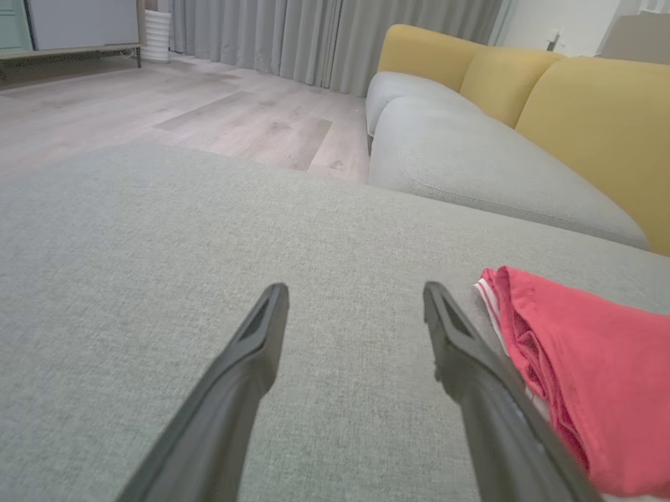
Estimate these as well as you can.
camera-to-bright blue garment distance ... Not in view.
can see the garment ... Yes.
